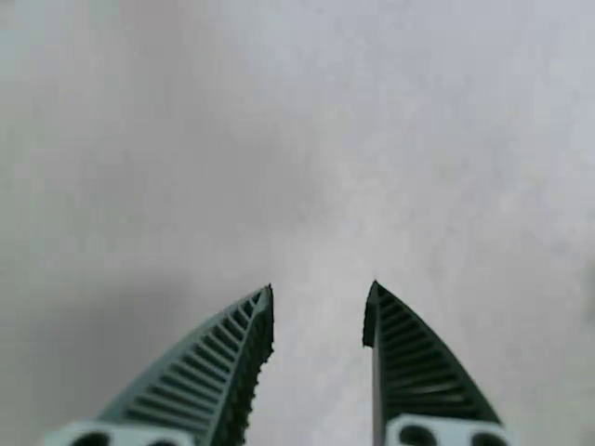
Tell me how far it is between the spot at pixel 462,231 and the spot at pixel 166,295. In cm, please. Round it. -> It's about 11 cm.
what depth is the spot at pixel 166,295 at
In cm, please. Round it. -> Somewhere near 16 cm.
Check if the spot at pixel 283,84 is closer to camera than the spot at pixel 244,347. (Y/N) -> N
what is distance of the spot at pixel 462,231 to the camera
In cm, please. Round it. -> That's 15 cm.
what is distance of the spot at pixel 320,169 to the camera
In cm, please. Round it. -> It's 16 cm away.
